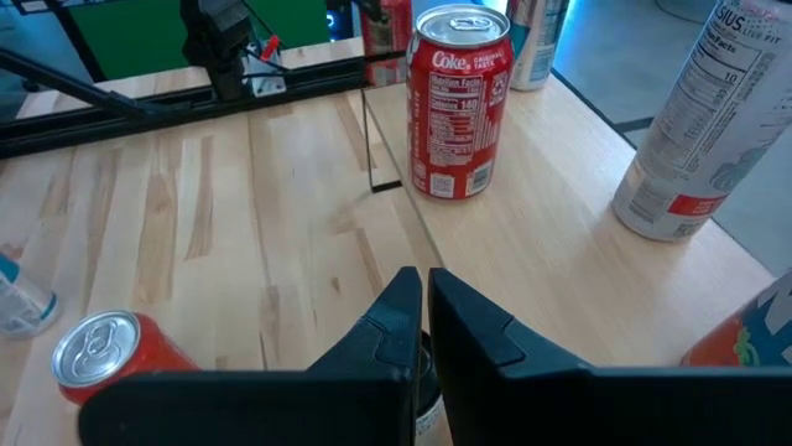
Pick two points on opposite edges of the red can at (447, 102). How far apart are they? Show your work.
Physical span ≈ 5.9 cm
Edge pixels: (408, 102), (504, 102)
Apparent span = 504 - 408 = 96 px
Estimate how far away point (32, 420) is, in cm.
35.4
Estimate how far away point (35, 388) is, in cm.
37.3
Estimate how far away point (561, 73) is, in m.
2.260
